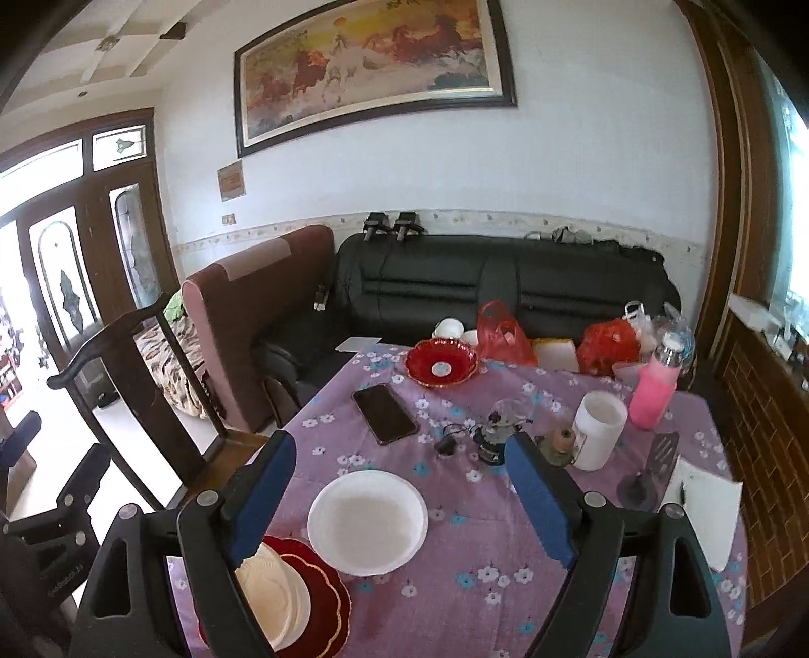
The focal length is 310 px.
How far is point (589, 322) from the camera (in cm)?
123.3
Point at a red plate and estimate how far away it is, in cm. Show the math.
Position in the image: (436, 362)
Edges: (405, 362), (478, 362)
Span in pixels = 478 − 405 = 73 px
Physical span ≈ 16.0 cm
Distance from the camera = focal length × physical span ÷ span in pixels = 310 × 16.0 ÷ 73 = 67.9 cm
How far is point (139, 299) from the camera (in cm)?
224.2
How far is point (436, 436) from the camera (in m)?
0.53
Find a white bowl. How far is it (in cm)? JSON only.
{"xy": [366, 526], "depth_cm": 37.9}
